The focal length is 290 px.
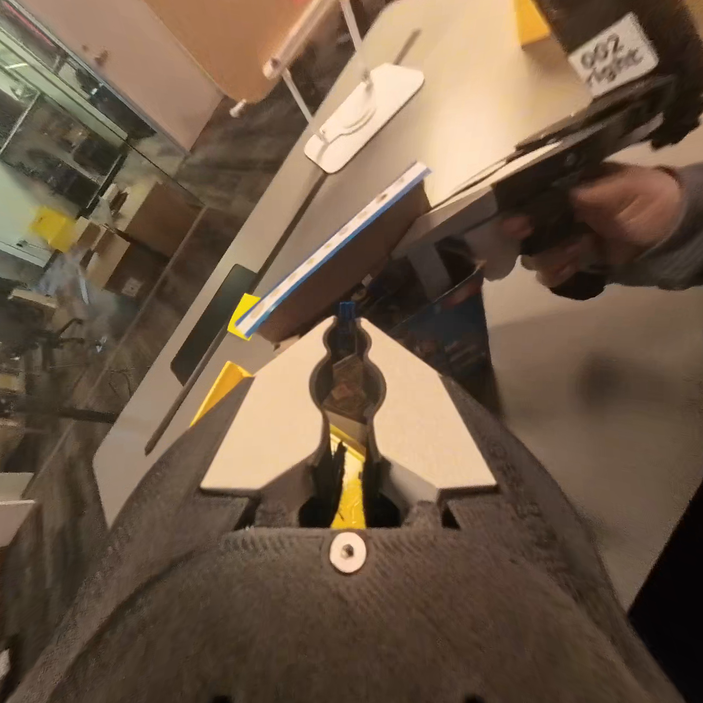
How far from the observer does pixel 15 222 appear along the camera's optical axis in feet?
15.917

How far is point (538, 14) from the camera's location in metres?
0.382

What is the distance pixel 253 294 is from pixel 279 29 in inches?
15.17

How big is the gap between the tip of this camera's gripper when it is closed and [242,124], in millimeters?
3539

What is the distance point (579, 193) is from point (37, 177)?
728.5 cm

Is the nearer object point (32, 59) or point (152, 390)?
point (152, 390)

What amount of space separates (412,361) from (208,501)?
7.1 cm

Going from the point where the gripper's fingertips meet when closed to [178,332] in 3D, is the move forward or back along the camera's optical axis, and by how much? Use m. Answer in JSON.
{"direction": "forward", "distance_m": 0.488}

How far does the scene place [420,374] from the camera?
0.098 m

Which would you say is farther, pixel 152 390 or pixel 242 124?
pixel 242 124

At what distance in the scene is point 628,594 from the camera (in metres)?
0.199

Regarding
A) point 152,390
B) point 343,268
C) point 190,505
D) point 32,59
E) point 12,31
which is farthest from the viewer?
point 32,59

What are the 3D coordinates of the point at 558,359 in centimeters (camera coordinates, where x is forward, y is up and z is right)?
(26.6, -0.7, 18.7)

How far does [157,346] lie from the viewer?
7.049ft

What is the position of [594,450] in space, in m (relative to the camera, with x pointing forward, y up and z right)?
(0.233, -0.079, 0.192)

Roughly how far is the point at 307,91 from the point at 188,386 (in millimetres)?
2708

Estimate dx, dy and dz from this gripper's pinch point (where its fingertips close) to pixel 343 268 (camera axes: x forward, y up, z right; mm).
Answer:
(30, 36, -5)

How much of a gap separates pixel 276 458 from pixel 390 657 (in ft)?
0.135

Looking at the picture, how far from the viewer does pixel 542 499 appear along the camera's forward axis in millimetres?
62

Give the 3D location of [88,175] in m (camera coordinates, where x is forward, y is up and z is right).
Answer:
(4.973, 2.973, -4.442)

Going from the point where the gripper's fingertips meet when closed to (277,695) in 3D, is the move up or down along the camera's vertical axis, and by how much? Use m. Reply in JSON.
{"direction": "down", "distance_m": 0.058}

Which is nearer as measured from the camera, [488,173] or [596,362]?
[488,173]

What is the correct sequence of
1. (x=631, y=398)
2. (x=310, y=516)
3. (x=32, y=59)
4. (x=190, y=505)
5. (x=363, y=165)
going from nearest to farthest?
(x=190, y=505)
(x=631, y=398)
(x=310, y=516)
(x=363, y=165)
(x=32, y=59)

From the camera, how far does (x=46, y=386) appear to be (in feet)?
10.327

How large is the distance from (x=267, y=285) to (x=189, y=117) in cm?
398.0

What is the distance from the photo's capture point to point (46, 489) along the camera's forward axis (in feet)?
7.674

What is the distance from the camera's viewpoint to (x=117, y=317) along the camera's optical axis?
278.0 centimetres
